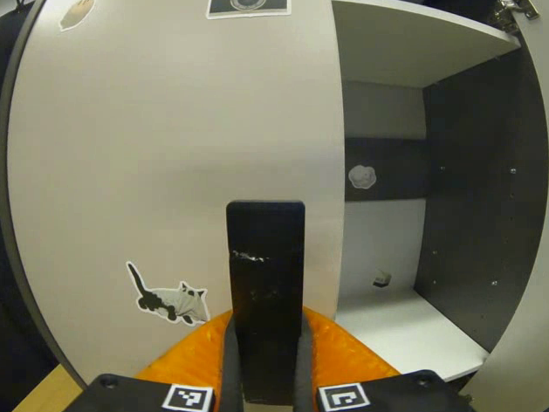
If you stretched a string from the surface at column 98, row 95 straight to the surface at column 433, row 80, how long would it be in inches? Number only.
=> 17.2
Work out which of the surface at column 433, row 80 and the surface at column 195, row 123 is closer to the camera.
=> surface at column 195, row 123
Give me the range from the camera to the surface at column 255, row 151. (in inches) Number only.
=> 5.8
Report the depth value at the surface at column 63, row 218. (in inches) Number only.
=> 6.2
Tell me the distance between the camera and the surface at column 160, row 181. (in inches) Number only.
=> 6.0
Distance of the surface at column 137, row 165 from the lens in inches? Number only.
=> 5.9
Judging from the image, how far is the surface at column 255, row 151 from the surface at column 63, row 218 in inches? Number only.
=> 5.8
